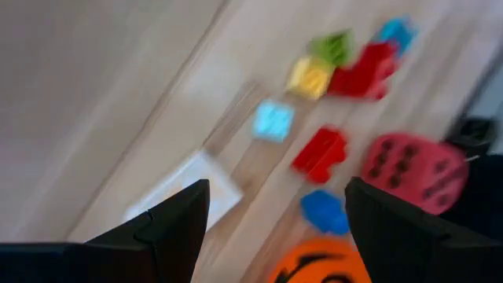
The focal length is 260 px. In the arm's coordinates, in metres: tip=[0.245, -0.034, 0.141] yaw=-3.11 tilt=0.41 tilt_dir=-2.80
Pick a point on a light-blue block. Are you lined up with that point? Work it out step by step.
Light-blue block: pixel (275, 113)
Where the gripper would land: (203, 130)
Gap right in the picture: about 0.069 m
Gap up in the picture: about 0.016 m
Picture right, in the arm's axes = (cos(yaw), sin(yaw)) = (cos(-3.11), sin(-3.11)) = (-1.000, -0.032)
Picture up, in the arm's axes = (-sin(yaw), cos(yaw)) = (0.032, -1.000)
Move = gap right * picture right + gap up * picture up = 0.069 * (-1.000, -0.032) + 0.016 * (0.032, -1.000) = (-0.068, -0.018) m
Goal = tip + move = (0.245, -0.034) + (-0.068, -0.018) = (0.177, -0.052) m
Distance to move = sqrt((-0.068)^2 + (-0.018)^2) = 0.070 m
Lined up (within 0.02 m)? 0.070 >= 0.02, so no
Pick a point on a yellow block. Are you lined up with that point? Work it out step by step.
Yellow block: pixel (311, 73)
Where the gripper would land: (203, 130)
Gap right in the picture: about 0.109 m
Gap up in the picture: about 0.055 m
Picture right, in the arm's axes = (cos(yaw), sin(yaw)) = (cos(-3.11), sin(-3.11)) = (-1.000, -0.032)
Picture up, in the arm's axes = (-sin(yaw), cos(yaw)) = (0.032, -1.000)
Move = gap right * picture right + gap up * picture up = 0.109 * (-1.000, -0.032) + 0.055 * (0.032, -1.000) = (-0.107, -0.058) m
Goal = tip + move = (0.245, -0.034) + (-0.107, -0.058) = (0.138, -0.092) m
Distance to move = sqrt((-0.107)^2 + (-0.058)^2) = 0.122 m
Lined up (within 0.02 m)? 0.122 >= 0.02, so no
